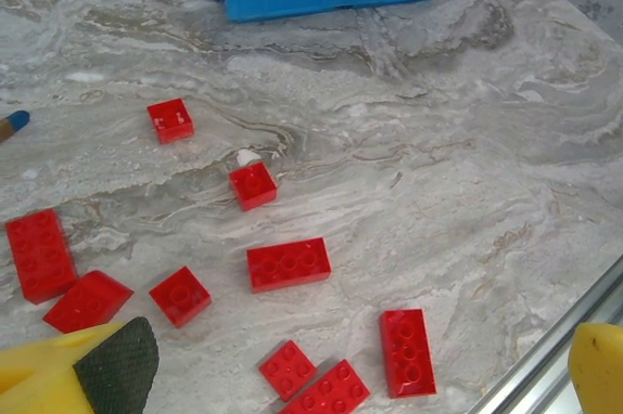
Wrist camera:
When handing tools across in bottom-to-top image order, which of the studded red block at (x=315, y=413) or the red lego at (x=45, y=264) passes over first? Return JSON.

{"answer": "the studded red block"}

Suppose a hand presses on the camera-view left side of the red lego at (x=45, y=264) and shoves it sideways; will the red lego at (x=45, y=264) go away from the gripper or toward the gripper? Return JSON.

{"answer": "toward the gripper"}

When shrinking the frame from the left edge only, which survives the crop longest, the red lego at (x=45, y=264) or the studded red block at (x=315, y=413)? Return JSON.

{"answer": "the studded red block"}

